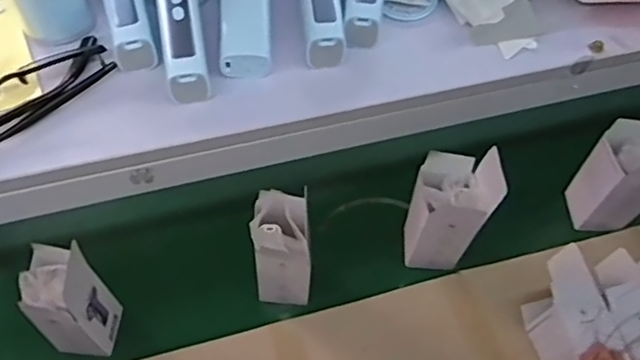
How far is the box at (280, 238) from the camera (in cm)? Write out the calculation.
Endpoints: (277, 190), (284, 304)
True size ≈ 15.3 cm
Size in pixels = √((284 − 277)² + (304 − 190)²) = 114 px
Focal length ≈ 600 px
Depth = focal length × true size / size in pixels = 600 × 15.3 / 114 = 80.5 cm
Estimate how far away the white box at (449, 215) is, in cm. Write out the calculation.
Endpoints: (496, 146), (407, 266)
True size ≈ 20.6 cm
Size in pixels = √((496 − 407)² + (266 − 146)²) = 149 px
Depth = focal length × true size / size in pixels = 600 × 20.6 / 149 = 83.0 cm
